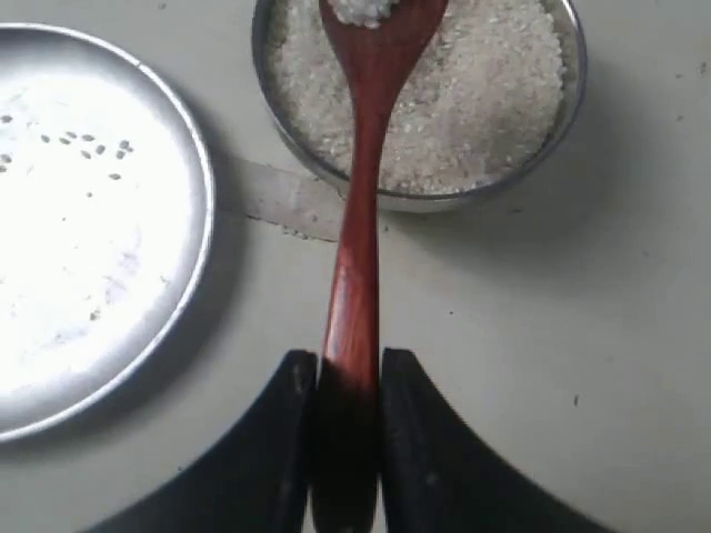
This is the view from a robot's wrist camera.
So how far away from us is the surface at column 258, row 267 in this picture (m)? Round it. 0.26 meters
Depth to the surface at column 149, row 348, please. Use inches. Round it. 9 inches
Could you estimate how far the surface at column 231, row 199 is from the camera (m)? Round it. 0.27 meters
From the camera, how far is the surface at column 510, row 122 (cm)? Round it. 23 centimeters
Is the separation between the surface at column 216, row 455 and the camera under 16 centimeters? Yep
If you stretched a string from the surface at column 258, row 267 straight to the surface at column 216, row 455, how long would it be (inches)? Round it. 7 inches
